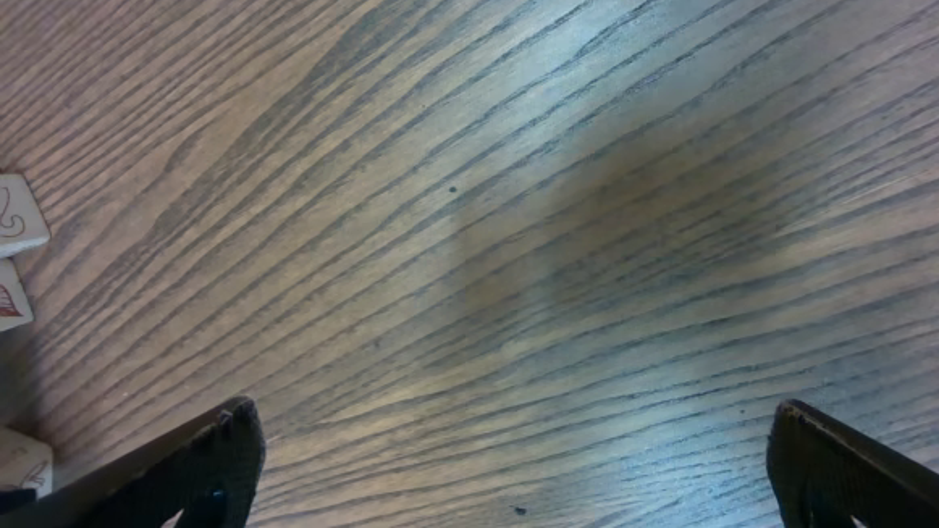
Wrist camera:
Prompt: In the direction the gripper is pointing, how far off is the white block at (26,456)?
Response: about 4 inches

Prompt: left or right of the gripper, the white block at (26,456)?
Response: left

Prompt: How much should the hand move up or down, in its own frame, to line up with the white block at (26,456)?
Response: 5 inches down

